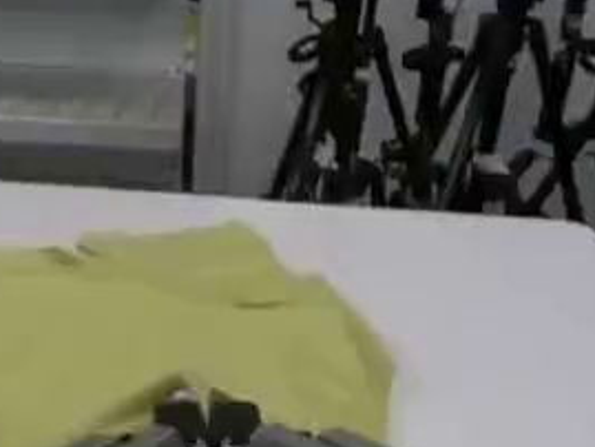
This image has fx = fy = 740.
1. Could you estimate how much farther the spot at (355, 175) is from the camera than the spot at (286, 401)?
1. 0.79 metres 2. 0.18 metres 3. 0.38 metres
1
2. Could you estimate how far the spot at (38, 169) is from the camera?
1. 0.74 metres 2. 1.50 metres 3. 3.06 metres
2
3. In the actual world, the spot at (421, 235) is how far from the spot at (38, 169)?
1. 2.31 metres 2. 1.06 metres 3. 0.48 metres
2
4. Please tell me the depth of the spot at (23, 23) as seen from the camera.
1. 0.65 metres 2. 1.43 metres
2
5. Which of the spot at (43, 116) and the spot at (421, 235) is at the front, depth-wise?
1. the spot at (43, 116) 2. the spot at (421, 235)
2
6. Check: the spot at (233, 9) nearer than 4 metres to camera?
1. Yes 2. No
1
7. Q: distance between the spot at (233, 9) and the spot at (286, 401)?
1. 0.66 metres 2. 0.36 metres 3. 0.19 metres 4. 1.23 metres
4
